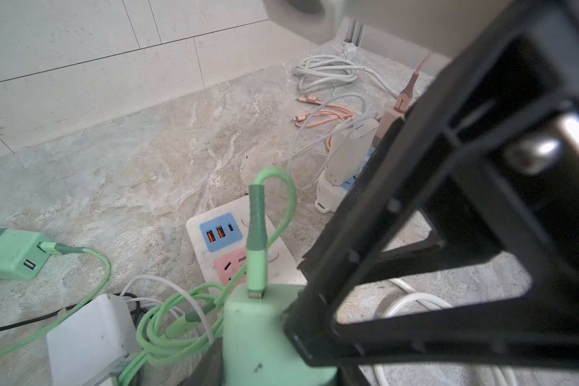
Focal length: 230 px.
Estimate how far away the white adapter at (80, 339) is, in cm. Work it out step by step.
True size ≈ 5.3 cm
Edge pixels: (65, 319), (108, 376)
Size in the image = √((108 - 65)² + (376 - 319)²) = 71 px
Distance from the camera = focal length · true size / size in the image = 230 · 5.3 / 71 = 17.2 cm
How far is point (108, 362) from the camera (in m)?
0.16
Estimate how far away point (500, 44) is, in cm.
3.6
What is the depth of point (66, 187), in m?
0.30
